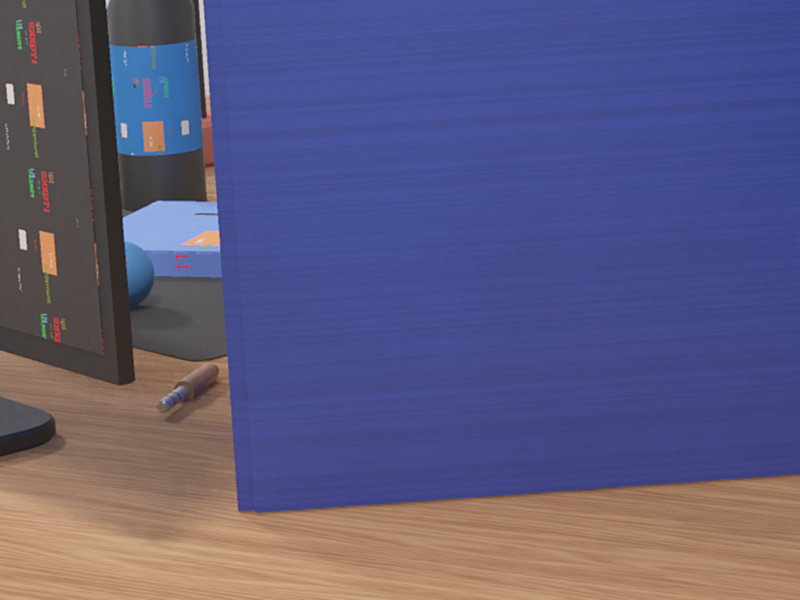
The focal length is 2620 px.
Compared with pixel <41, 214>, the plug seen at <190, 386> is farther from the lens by 23.9cm.
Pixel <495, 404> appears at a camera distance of 112.8cm.
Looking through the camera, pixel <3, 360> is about 142.3cm away.
